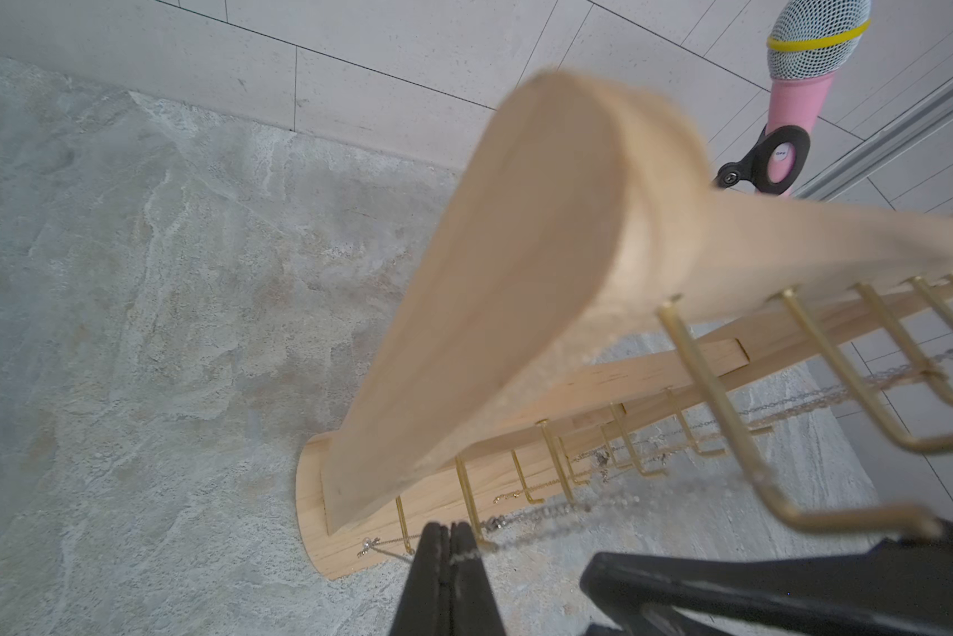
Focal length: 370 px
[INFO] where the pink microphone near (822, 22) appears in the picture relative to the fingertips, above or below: above
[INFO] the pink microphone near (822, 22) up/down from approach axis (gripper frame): up 14.1 centimetres
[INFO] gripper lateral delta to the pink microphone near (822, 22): right 23.6 centimetres
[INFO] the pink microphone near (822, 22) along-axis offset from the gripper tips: 23.2 centimetres
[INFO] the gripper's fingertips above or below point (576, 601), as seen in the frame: above
